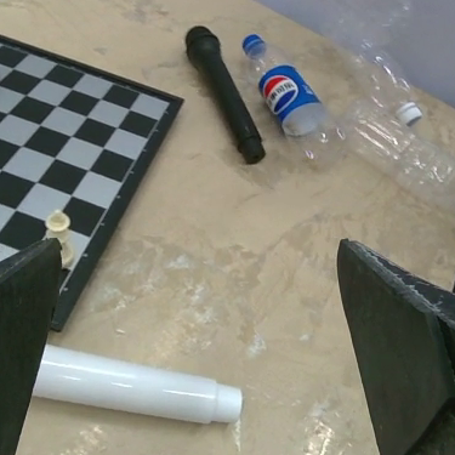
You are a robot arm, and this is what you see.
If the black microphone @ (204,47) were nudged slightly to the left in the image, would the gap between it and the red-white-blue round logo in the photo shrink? No
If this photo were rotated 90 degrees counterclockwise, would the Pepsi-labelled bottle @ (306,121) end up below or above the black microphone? Above
